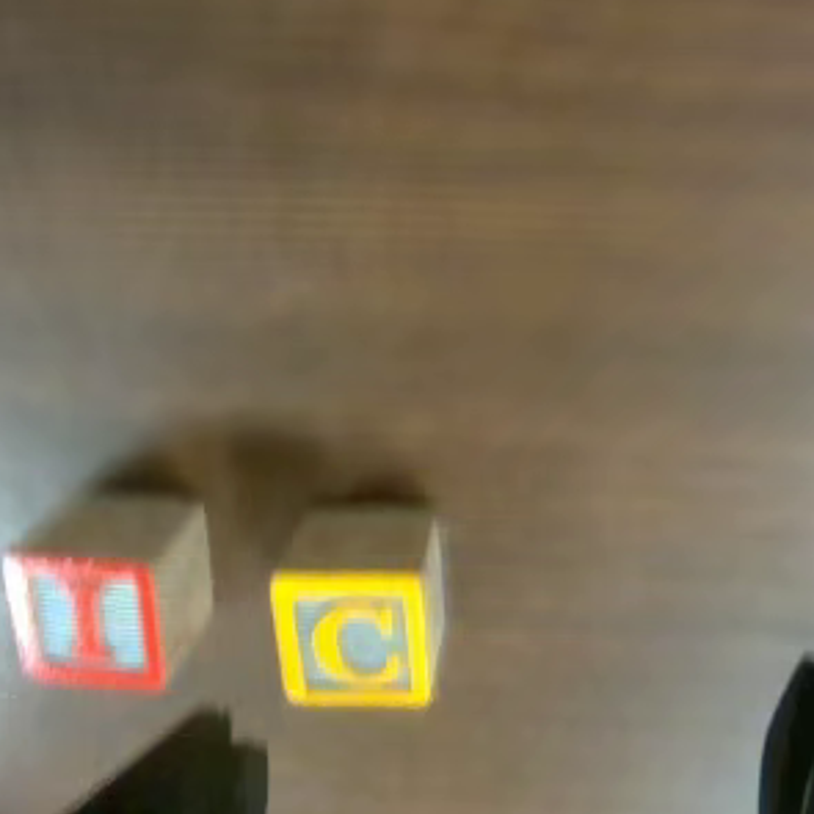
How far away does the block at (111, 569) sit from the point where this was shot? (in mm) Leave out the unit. 168
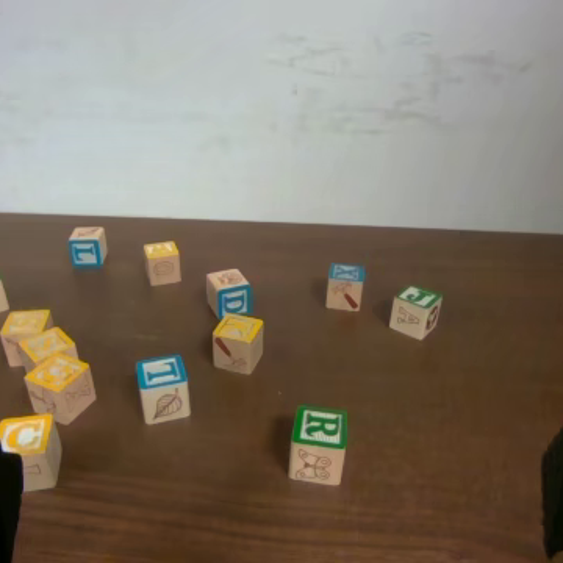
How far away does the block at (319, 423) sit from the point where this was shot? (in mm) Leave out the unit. 295
